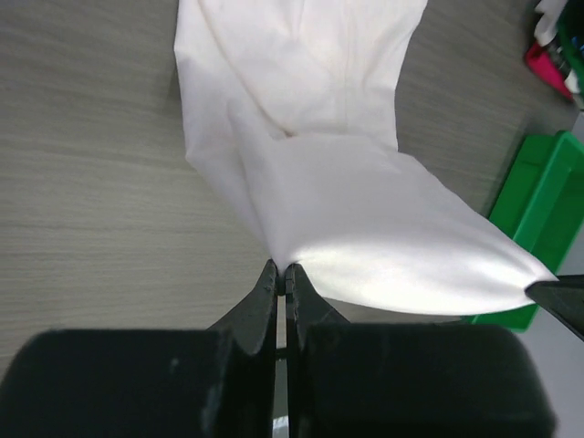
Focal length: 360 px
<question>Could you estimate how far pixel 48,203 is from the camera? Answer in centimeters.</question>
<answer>29.8</answer>
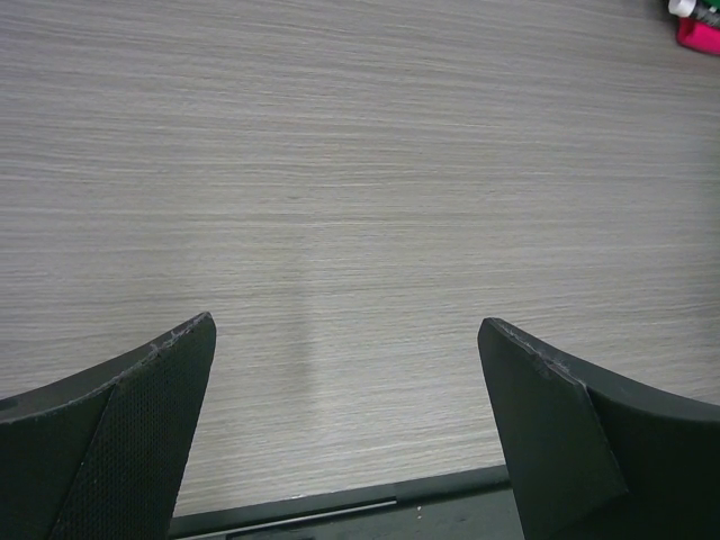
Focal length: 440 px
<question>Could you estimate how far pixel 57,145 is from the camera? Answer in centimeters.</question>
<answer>34.5</answer>
